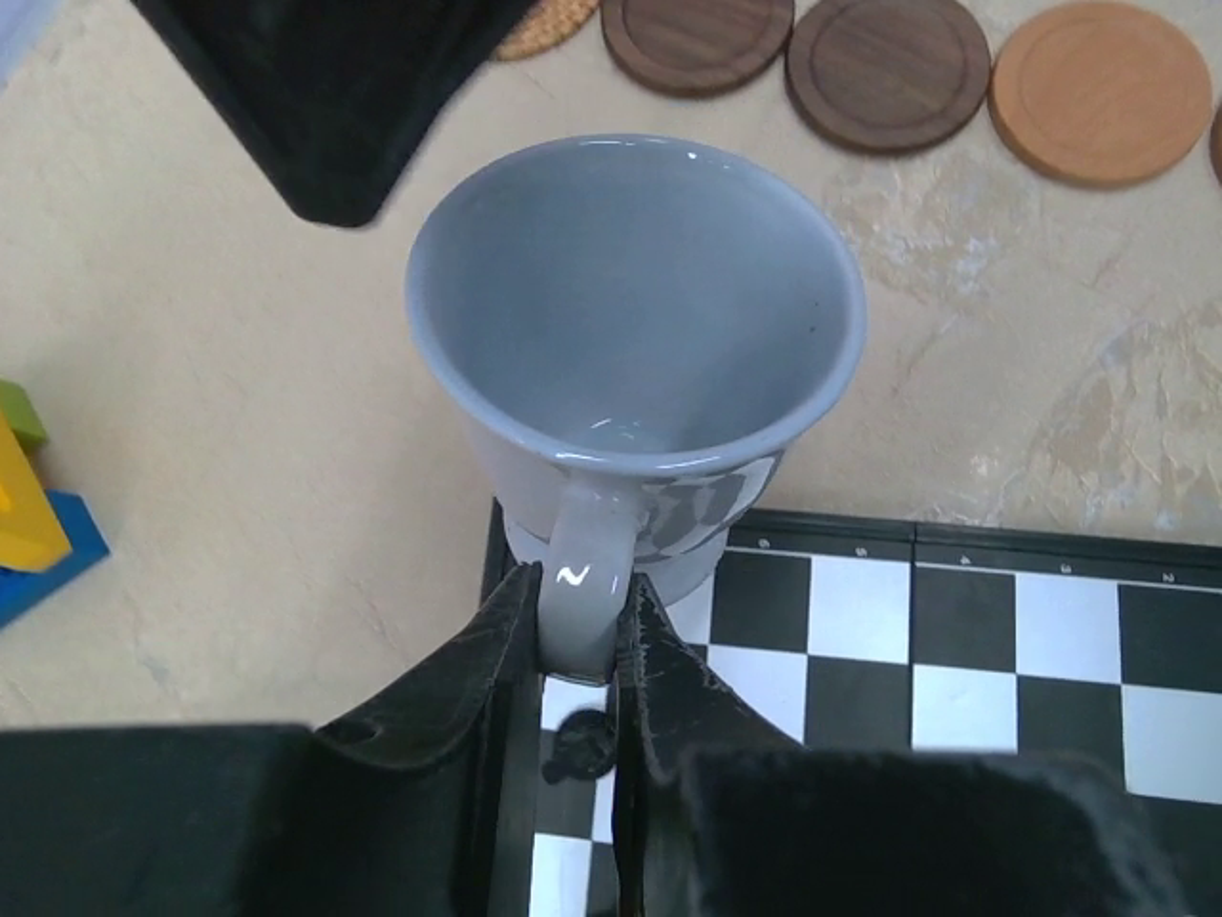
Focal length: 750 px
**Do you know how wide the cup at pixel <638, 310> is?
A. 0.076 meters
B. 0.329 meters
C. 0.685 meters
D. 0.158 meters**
A

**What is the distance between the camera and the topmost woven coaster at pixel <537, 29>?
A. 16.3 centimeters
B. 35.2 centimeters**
B

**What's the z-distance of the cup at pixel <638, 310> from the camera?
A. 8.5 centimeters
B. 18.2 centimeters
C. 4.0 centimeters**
B

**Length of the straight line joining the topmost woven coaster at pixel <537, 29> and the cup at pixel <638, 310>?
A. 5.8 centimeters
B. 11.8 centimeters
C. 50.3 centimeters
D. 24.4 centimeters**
D

